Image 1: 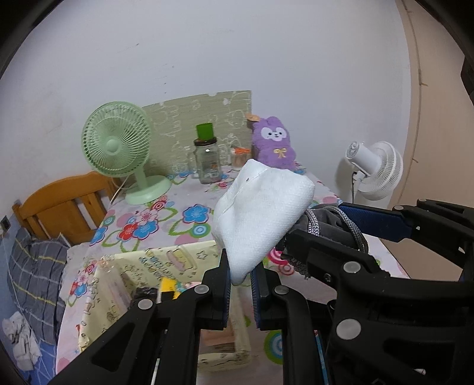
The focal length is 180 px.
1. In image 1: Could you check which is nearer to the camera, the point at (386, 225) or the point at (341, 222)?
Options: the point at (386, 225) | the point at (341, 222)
the point at (386, 225)
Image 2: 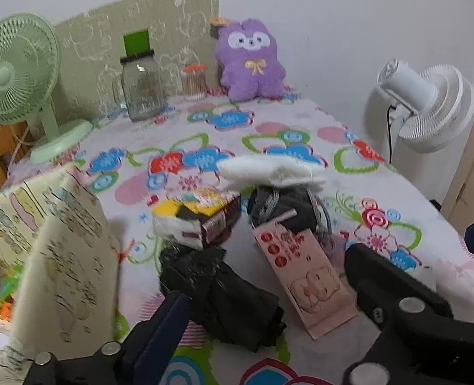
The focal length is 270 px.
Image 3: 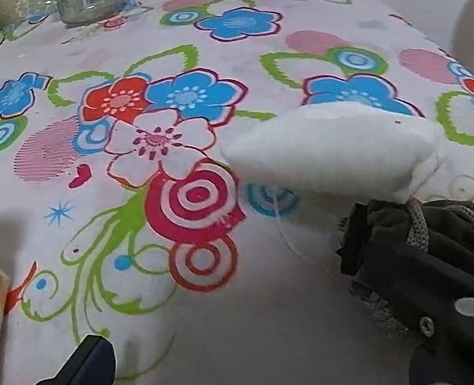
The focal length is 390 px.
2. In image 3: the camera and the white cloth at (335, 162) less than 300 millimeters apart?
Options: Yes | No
Yes
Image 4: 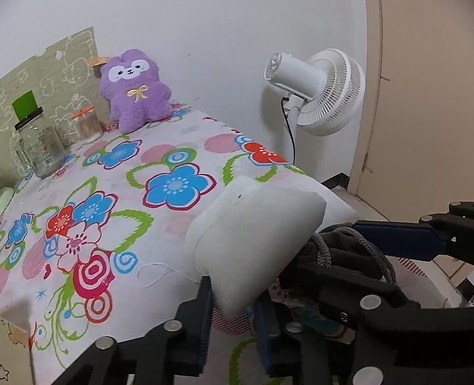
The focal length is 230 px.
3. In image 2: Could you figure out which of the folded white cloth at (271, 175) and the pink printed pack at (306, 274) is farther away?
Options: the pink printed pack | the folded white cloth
the folded white cloth
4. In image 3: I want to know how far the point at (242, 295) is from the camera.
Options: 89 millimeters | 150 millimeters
150 millimeters
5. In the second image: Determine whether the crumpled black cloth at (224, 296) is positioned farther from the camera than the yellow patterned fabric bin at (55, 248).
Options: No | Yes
Yes
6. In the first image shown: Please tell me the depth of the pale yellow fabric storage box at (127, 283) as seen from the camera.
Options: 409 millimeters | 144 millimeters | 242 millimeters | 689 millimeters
242 millimeters
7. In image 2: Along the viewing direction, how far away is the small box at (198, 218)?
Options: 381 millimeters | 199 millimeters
199 millimeters
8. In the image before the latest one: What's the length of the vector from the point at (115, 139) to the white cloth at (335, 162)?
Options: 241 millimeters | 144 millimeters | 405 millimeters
144 millimeters
